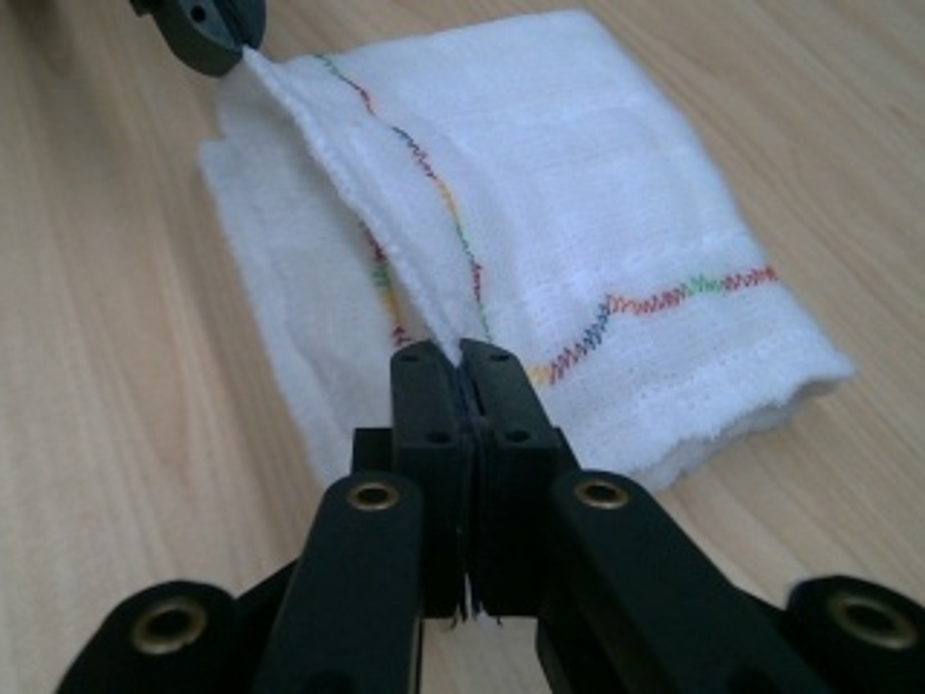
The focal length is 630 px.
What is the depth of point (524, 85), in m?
0.174
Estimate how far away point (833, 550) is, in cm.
15.2
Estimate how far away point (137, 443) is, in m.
0.144
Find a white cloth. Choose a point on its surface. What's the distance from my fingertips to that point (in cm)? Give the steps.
Where the fingertips would meet: pixel (447, 383), depth ≈ 11.2 cm
White cloth: pixel (469, 189), depth ≈ 14.0 cm
Forward = object depth - fingertip depth = 14.0 - 11.2 = 2.8 cm
Right of the fingertips ≈ 0.7 cm
Down from the fingertips ≈ -4.2 cm
Straight-line distance = sqrt(forward^2 + right^2 + down^2) = sqrt(2.8^2 + 0.7^2 + (-4.2)^2) = 5.1 cm
